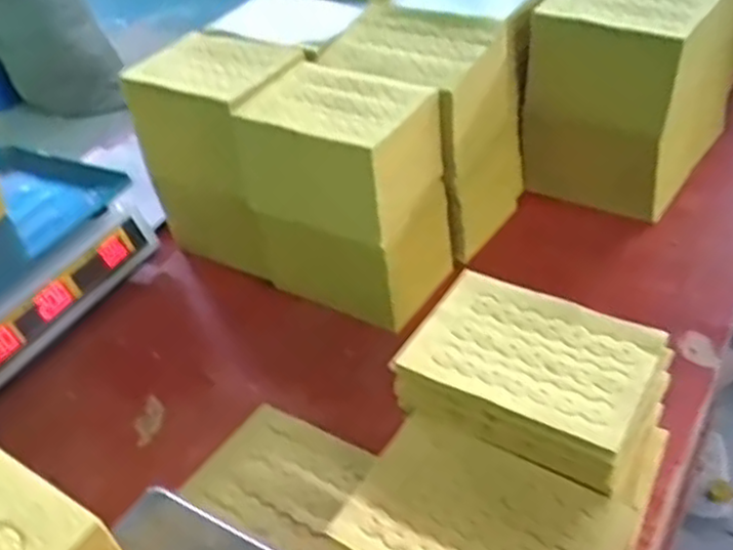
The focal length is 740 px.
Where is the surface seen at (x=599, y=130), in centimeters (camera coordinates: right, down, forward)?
(26.0, -16.2, 82.3)

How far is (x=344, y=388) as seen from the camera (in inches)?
27.84

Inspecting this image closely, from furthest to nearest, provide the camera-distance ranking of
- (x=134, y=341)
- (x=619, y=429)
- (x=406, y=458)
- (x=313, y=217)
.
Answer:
(x=134, y=341), (x=313, y=217), (x=406, y=458), (x=619, y=429)

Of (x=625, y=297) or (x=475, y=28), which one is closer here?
(x=475, y=28)

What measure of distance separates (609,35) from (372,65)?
24.5cm

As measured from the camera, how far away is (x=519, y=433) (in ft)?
1.599

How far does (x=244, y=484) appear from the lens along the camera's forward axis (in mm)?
617

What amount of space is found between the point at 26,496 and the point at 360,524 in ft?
0.879

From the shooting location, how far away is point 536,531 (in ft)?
1.499

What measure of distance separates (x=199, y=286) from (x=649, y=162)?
526 mm

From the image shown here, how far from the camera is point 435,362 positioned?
51.8 cm

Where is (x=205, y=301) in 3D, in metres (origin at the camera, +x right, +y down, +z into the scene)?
(-0.178, 0.030, 0.815)

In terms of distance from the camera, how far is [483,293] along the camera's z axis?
0.567m

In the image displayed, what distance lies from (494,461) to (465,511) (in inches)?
1.70

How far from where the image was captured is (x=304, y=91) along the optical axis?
2.259 feet

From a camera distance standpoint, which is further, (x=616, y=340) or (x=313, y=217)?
(x=313, y=217)

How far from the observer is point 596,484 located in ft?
1.547

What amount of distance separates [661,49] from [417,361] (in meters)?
0.413

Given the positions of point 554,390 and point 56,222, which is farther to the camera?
point 56,222

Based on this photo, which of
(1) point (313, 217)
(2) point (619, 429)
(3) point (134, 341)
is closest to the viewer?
(2) point (619, 429)

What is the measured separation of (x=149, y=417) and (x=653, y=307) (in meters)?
0.520

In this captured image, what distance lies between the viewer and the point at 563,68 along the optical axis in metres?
0.793

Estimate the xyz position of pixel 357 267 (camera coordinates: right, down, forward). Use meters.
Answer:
(-0.009, -0.007, 0.702)
